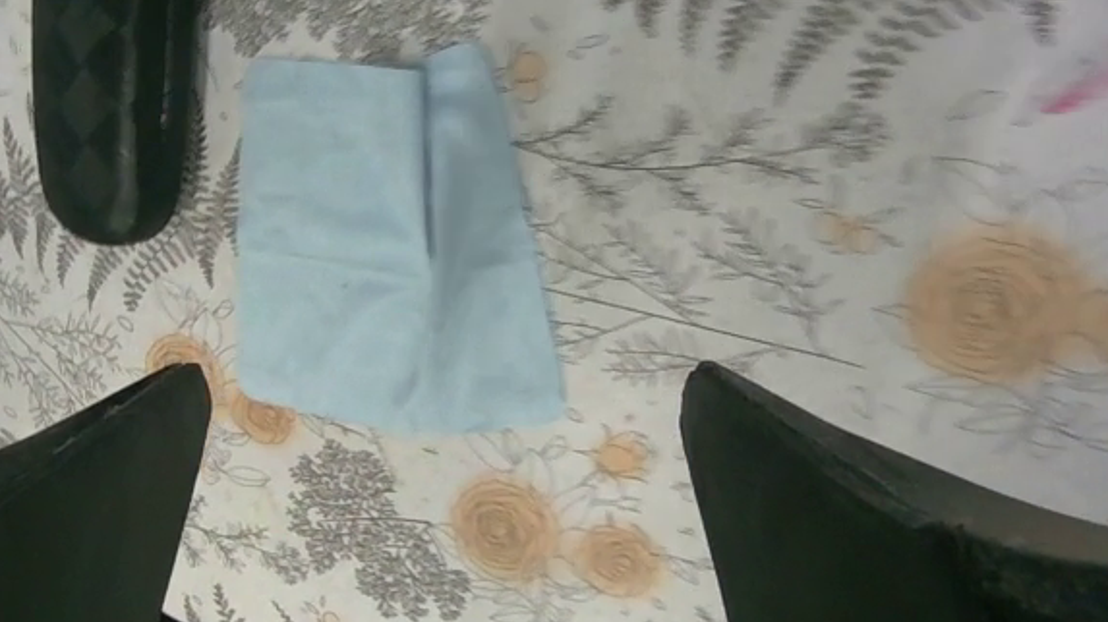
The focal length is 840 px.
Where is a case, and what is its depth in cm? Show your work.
Location: (115, 16)
Edges: (31, 24), (200, 24)
Apparent size = 200 − 31 = 169 px
True size ≈ 6.2 cm
Depth = focal length × true size ÷ apparent size = 840 × 6.2 ÷ 169 = 30.8 cm
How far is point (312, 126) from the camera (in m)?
0.306
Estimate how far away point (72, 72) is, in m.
0.308
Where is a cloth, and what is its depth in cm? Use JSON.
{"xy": [391, 257], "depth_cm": 30.3}
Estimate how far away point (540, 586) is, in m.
0.303
